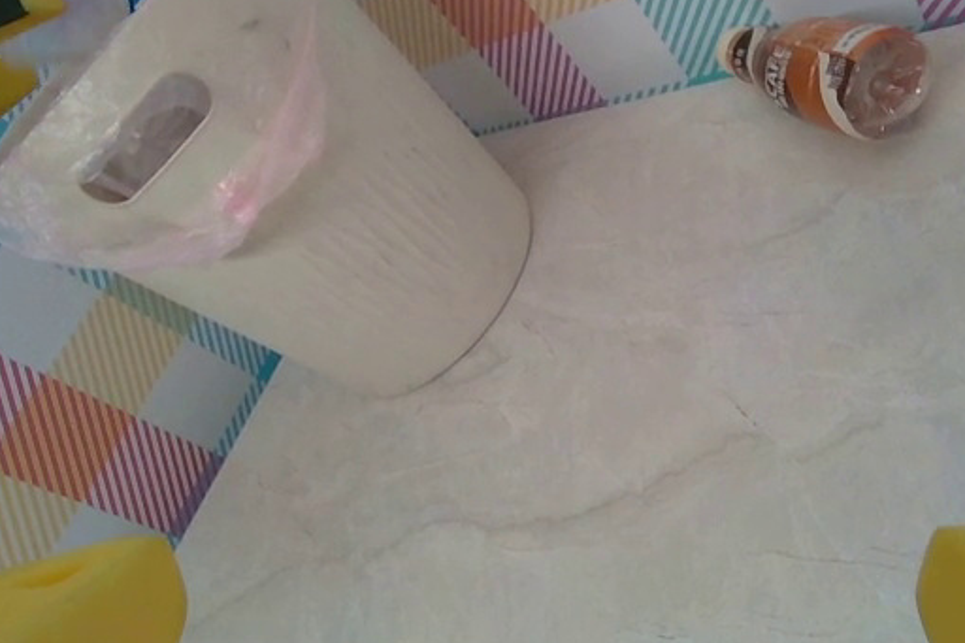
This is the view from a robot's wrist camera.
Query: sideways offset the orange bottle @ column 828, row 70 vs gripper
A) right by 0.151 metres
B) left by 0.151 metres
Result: A
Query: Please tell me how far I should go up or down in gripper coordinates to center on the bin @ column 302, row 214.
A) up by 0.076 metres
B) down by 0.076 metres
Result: B
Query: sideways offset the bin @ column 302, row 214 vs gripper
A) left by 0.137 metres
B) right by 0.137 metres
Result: A
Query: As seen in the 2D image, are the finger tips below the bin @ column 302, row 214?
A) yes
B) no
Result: A
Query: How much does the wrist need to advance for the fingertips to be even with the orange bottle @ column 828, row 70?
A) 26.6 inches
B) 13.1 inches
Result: B
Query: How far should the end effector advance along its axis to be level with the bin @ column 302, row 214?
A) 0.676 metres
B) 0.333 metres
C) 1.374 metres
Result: B
